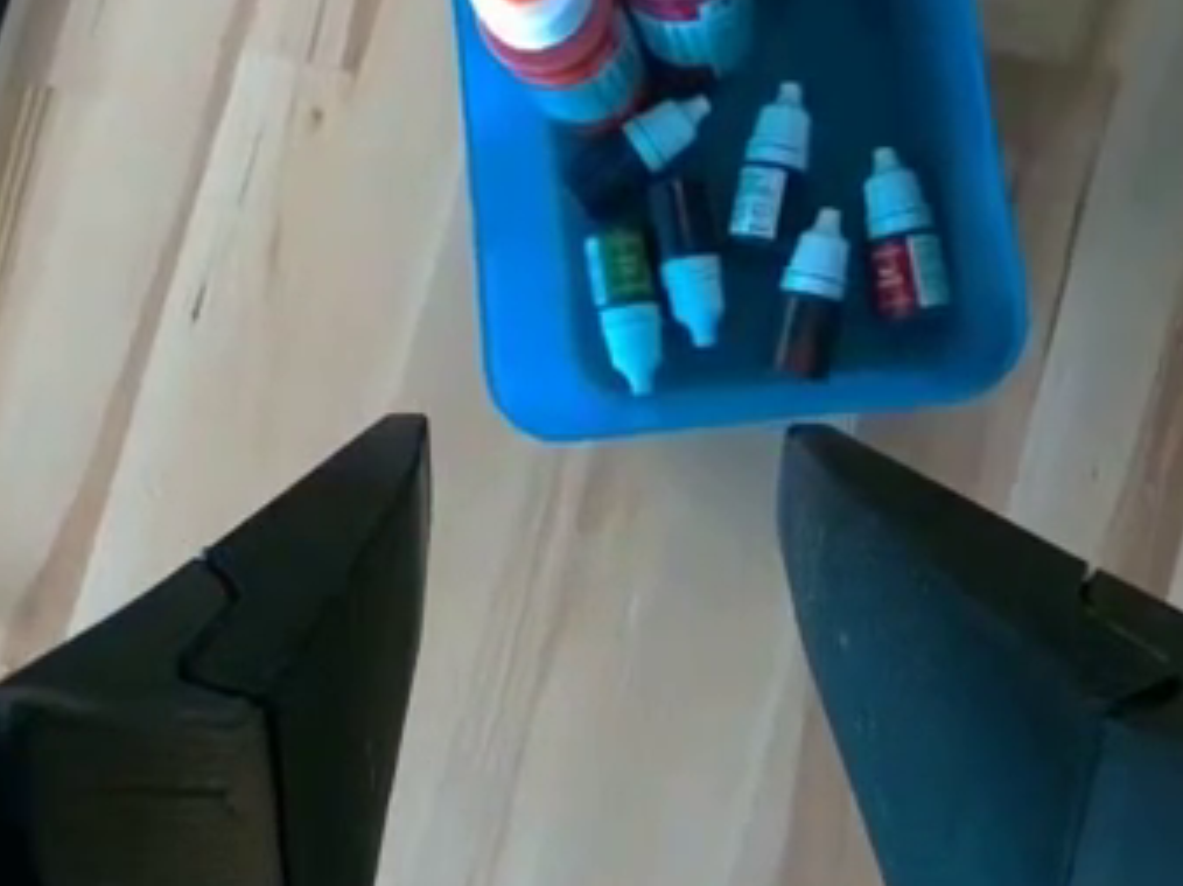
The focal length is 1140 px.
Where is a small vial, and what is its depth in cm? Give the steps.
Position in the image: (901, 218)
Edges: (893, 153), (914, 317)
Size in the image = sqrt((914 - 893)**2 + (317 - 153)**2) = 165 px
True size ~ 4.5 cm
Depth = focal length * true size / size in the image = 1140 * 4.5 / 165 = 31.1 cm
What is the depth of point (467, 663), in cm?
34.0
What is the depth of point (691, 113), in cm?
32.9
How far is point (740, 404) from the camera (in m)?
0.295
